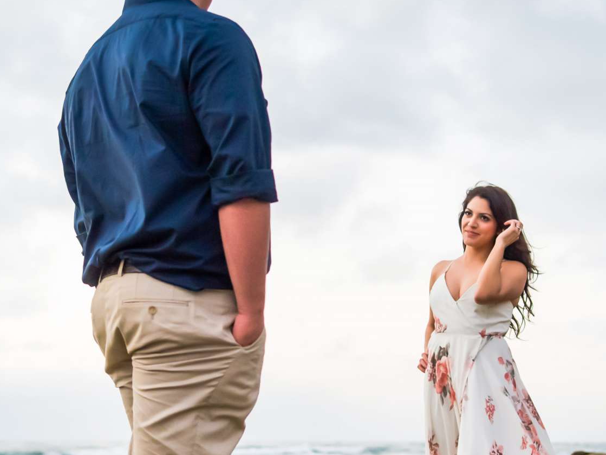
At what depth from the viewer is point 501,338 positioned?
4429 mm

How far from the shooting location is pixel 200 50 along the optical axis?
2811 mm

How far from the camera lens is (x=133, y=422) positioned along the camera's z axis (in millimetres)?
2753

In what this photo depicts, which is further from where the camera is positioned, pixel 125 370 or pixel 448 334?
pixel 448 334

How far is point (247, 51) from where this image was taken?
2847 mm

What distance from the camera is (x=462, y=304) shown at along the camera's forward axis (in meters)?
4.50

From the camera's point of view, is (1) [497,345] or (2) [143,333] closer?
(2) [143,333]

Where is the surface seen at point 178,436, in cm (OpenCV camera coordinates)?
(-37, 62, 264)

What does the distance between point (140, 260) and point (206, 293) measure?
232 mm

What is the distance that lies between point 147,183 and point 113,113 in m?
0.31

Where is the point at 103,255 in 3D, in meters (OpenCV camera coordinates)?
(-0.63, 0.09, 2.86)

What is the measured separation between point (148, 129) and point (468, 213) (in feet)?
7.48

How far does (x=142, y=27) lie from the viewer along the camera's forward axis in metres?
2.97

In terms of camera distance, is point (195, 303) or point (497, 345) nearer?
point (195, 303)

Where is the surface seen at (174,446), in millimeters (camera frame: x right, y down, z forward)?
(-378, 644, 2628)

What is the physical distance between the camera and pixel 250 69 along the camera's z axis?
110 inches

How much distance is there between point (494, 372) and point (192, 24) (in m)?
2.33

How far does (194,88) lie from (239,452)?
53.5m

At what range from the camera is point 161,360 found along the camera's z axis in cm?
269

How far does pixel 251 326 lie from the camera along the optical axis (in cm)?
268

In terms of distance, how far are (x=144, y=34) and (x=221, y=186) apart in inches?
24.7
